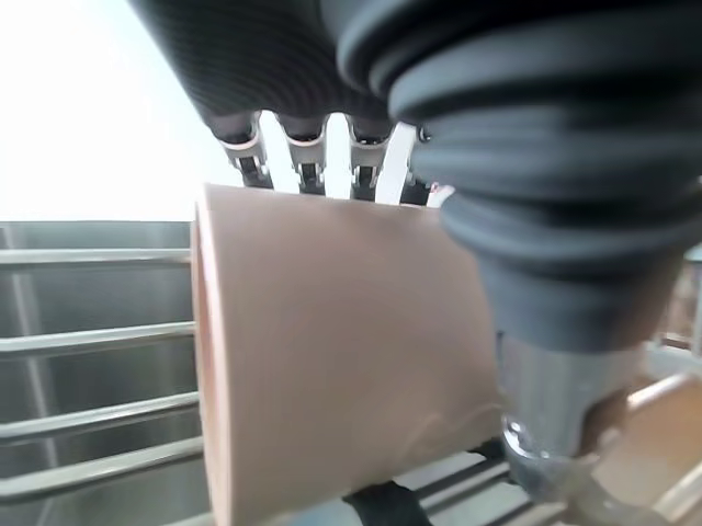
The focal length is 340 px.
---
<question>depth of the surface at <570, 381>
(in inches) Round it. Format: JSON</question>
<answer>{"value_in": 3}</answer>
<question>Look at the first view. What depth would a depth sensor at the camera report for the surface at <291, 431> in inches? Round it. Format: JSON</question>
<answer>{"value_in": 3}</answer>
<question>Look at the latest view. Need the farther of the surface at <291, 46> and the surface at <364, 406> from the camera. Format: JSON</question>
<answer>{"value": "surface at <364, 406>"}</answer>
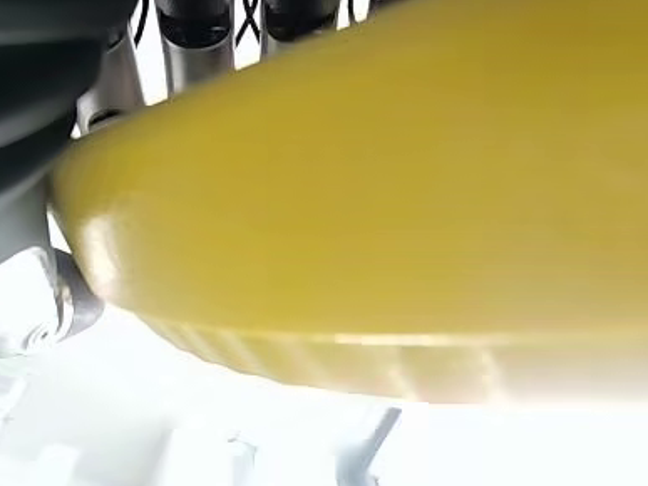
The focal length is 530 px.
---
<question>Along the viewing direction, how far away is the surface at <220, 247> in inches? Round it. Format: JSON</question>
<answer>{"value_in": 3}</answer>
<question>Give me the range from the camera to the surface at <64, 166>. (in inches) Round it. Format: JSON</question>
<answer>{"value_in": 3}</answer>
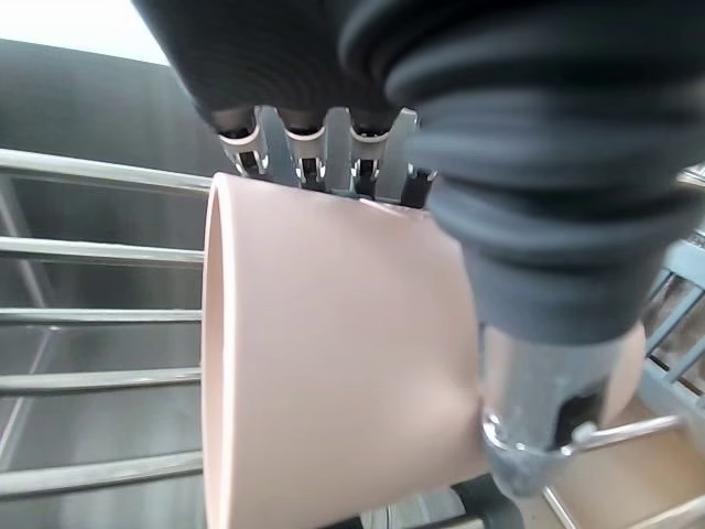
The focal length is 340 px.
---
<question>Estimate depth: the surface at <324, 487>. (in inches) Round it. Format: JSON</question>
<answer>{"value_in": 4}</answer>
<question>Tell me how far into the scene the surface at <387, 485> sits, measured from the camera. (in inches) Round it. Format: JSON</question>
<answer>{"value_in": 4}</answer>
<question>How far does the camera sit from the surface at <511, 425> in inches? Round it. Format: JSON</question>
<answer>{"value_in": 3}</answer>
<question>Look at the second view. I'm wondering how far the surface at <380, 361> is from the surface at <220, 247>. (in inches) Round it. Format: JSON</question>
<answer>{"value_in": 1}</answer>
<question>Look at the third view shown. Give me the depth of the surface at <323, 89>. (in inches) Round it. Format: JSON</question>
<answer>{"value_in": 3}</answer>
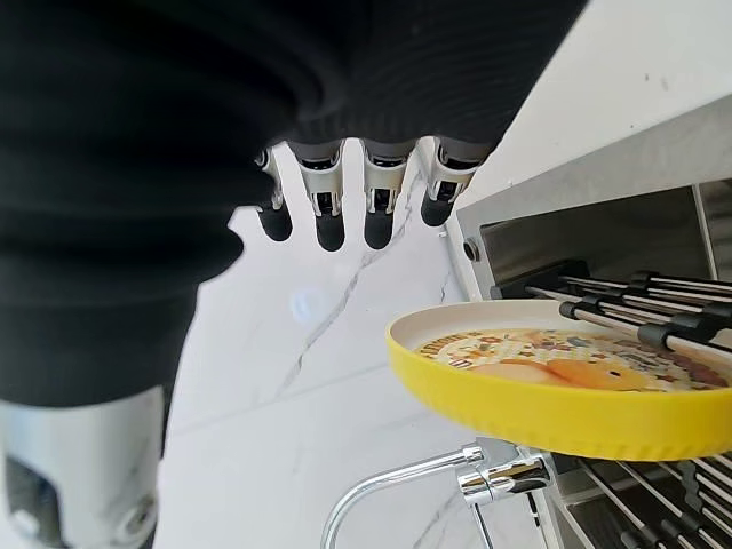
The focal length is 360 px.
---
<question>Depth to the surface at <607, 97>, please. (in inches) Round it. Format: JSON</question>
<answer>{"value_in": 7}</answer>
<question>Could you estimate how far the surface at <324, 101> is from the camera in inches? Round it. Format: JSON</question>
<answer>{"value_in": 3}</answer>
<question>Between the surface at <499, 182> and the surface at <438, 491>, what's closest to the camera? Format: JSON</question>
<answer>{"value": "surface at <499, 182>"}</answer>
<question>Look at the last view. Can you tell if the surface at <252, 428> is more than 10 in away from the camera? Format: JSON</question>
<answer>{"value": true}</answer>
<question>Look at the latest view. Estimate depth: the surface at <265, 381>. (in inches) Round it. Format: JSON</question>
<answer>{"value_in": 23}</answer>
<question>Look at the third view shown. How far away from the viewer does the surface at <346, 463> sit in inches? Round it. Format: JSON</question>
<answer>{"value_in": 4}</answer>
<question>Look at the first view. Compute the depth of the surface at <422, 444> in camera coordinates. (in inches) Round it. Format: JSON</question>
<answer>{"value_in": 4}</answer>
